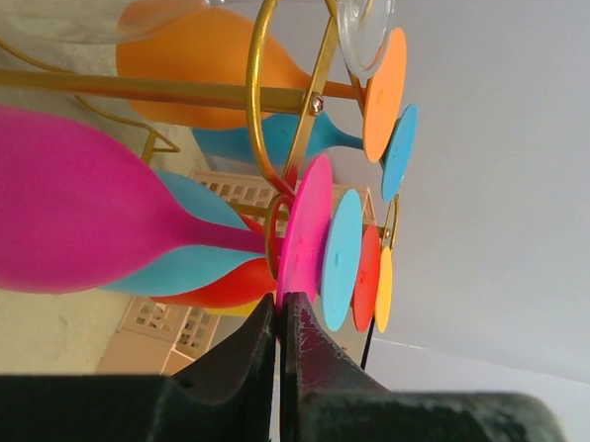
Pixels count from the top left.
which of pixel 126,61 and pixel 316,195 does the camera see from farther away pixel 126,61
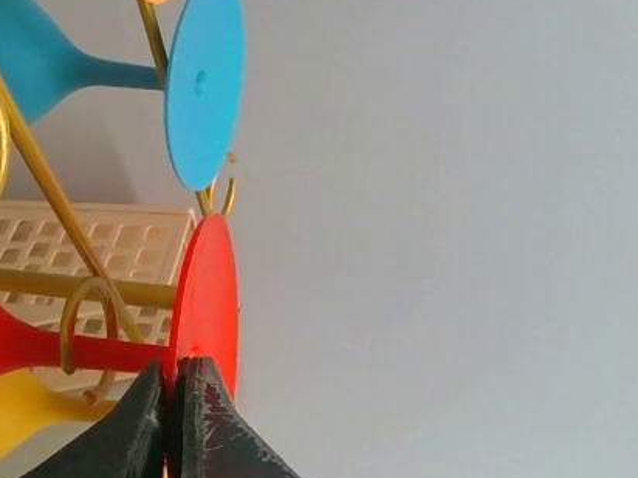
which of pixel 615,186 and pixel 330,432 does the camera see from farther away pixel 330,432
